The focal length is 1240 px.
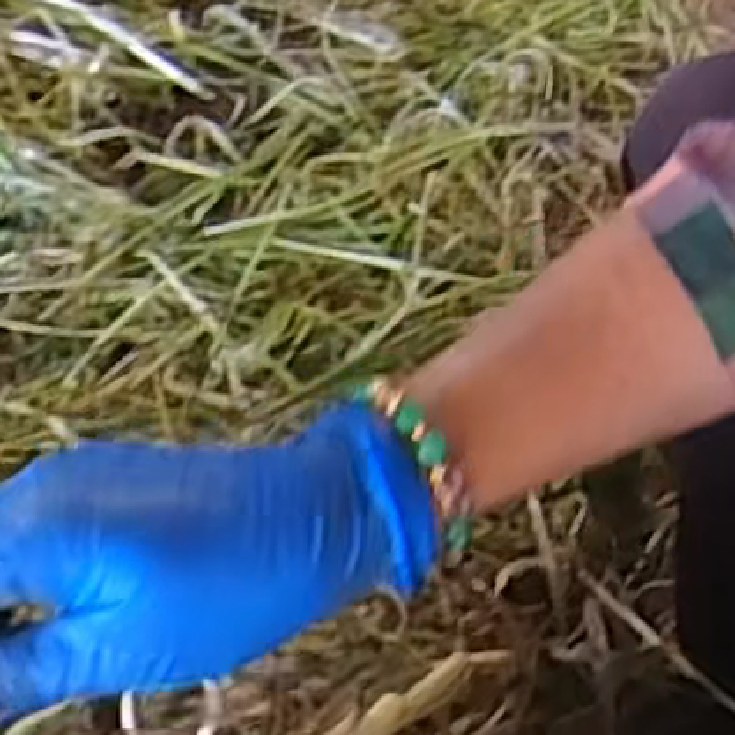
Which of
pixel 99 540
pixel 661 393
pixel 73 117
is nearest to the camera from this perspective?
pixel 99 540

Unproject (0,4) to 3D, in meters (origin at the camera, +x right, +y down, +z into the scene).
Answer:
(-0.309, -0.309, 1.076)

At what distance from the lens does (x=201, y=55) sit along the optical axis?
1072 mm

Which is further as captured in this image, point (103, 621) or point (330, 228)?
point (330, 228)

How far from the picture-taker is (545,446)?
34.6 centimetres

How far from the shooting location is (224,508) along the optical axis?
31.9 centimetres

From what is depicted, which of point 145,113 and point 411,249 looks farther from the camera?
point 145,113

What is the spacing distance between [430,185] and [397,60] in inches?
6.49

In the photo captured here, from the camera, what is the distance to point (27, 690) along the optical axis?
31.8 cm

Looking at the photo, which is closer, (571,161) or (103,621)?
(103,621)

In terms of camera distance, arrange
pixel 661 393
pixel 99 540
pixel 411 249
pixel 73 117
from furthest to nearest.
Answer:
pixel 73 117 → pixel 411 249 → pixel 661 393 → pixel 99 540

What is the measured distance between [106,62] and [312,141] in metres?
0.183

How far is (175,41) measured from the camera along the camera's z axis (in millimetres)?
1074

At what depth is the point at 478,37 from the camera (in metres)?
1.080

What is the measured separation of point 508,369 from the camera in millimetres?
338

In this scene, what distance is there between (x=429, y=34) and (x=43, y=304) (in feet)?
1.325

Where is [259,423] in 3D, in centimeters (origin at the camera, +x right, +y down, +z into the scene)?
(-6.2, 3.2, 75.1)

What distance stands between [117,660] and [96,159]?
0.770 m

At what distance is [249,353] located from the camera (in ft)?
2.830

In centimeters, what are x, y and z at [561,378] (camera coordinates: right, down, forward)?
(5.4, 0.3, 34.1)

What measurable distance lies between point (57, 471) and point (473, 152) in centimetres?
70.9

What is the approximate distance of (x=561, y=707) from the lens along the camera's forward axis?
2.017 feet
